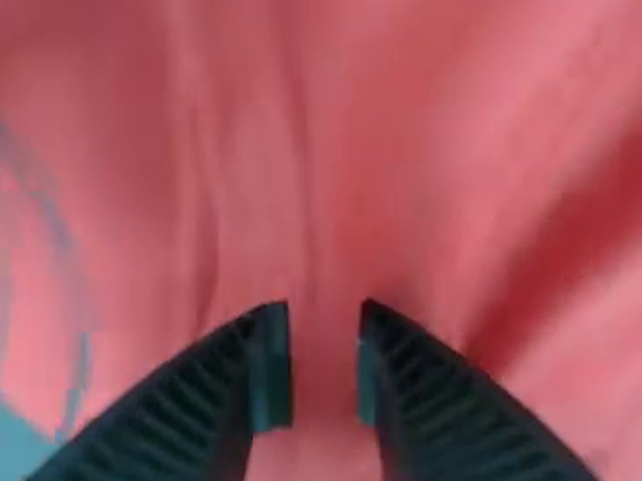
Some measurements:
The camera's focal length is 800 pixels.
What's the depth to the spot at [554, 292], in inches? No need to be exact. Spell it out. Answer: six inches
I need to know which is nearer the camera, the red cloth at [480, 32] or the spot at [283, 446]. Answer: the red cloth at [480, 32]
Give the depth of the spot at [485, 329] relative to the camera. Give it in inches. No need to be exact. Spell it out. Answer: six inches
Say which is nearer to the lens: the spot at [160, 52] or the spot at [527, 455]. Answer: the spot at [527, 455]
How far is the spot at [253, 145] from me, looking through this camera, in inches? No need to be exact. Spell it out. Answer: six inches
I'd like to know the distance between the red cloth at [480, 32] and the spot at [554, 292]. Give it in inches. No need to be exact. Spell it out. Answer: two inches
